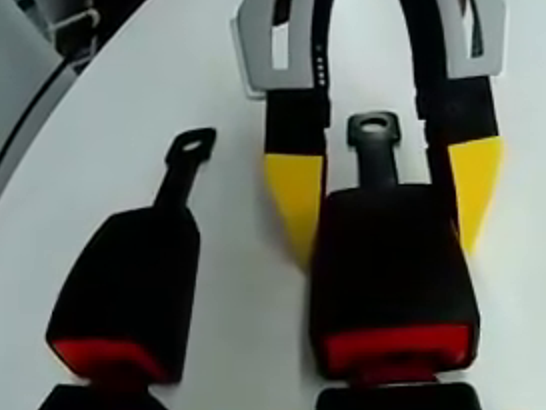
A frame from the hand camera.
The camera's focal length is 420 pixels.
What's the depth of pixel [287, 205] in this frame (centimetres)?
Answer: Looking through the camera, pixel [287, 205] is about 15.5 centimetres away.
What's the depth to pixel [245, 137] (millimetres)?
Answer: Along the camera's viewing axis, pixel [245, 137] is 250 millimetres out.
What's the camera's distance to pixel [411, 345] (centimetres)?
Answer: Pixel [411, 345] appears at a camera distance of 11.1 centimetres.
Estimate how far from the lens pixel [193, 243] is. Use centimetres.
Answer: Pixel [193, 243] lies at roughly 18.3 centimetres from the camera.
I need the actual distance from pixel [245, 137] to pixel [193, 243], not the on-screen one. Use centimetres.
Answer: From pixel [245, 137] to pixel [193, 243] it is 8.9 centimetres.
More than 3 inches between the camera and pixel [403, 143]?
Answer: yes
